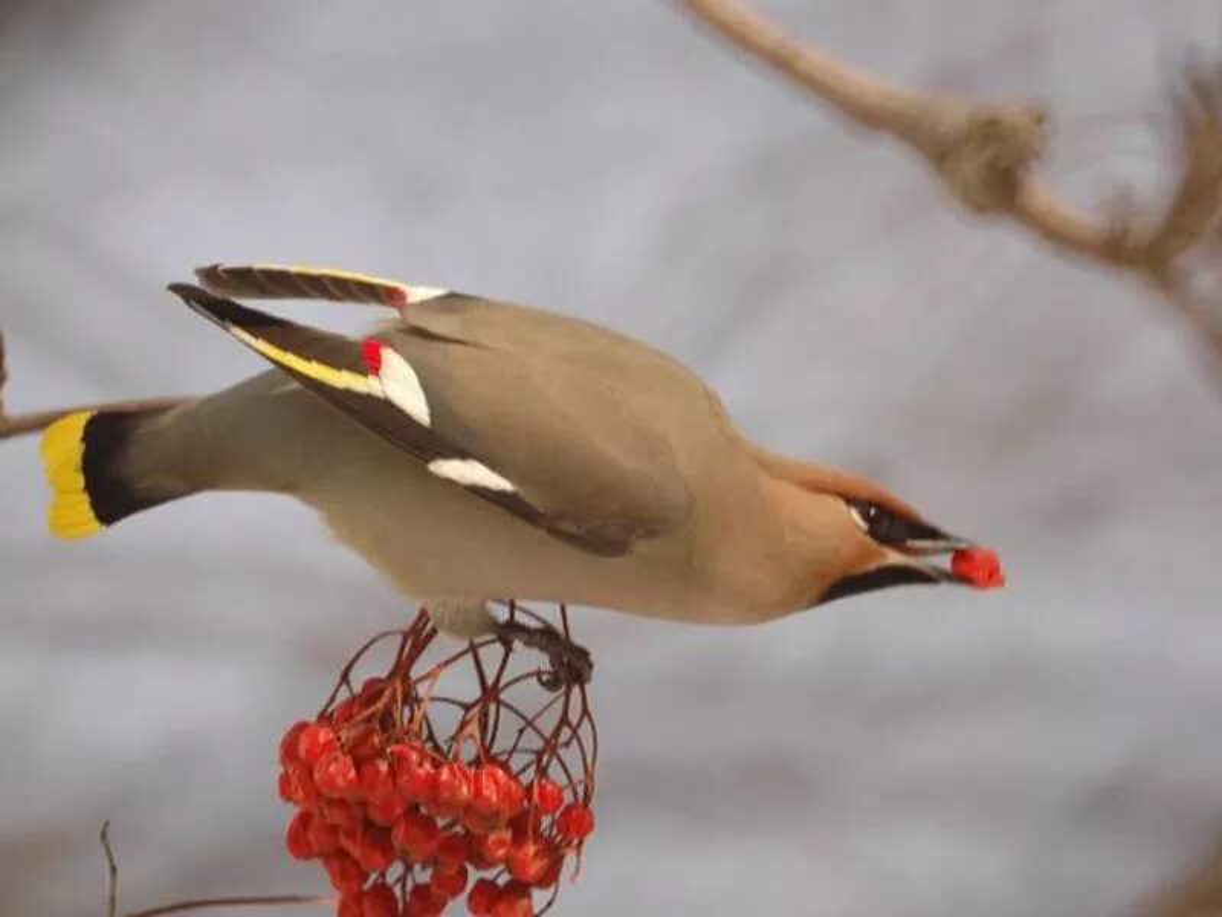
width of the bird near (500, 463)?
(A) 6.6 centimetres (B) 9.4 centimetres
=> A
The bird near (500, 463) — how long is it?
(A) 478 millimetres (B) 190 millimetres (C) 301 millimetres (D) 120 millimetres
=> B
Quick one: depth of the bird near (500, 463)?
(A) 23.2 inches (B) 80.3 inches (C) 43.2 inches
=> A
